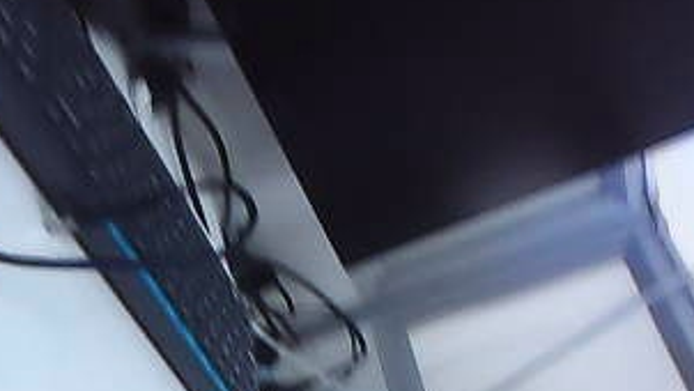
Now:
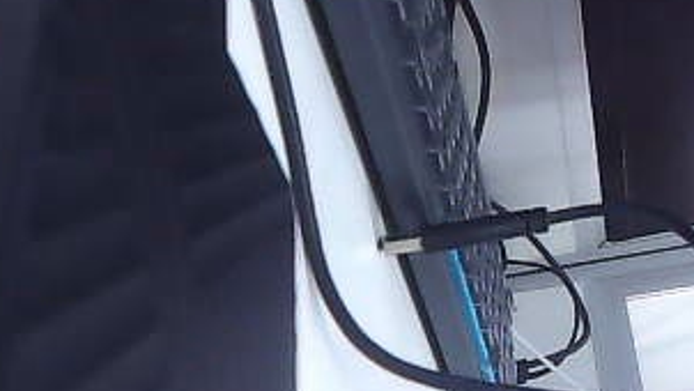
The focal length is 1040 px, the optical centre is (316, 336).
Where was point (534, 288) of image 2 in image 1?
[320, 330]
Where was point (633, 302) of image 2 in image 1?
[412, 332]
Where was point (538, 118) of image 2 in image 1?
[286, 187]
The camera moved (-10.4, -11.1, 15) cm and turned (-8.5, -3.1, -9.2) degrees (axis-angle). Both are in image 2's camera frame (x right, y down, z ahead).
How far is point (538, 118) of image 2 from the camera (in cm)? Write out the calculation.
Match in image 1: (286, 187)
Lens distortion: small
Without the rotation = (286, 187) rotated by (8.5, 3.1, 9.2) degrees = (380, 27)
Shift in x = 380 − 538 = -158 px
Pixels from centre = 380 − 316 = 64 px
Depth = (focal length × move right − pixels from centre × move ahead) ÷ shift = (1040 × (-10.4) − 64 × 15) ÷ (-158) = (-10816 − 960) ÷ (-158) = -11776 ÷ (-158) = 74.5 cm
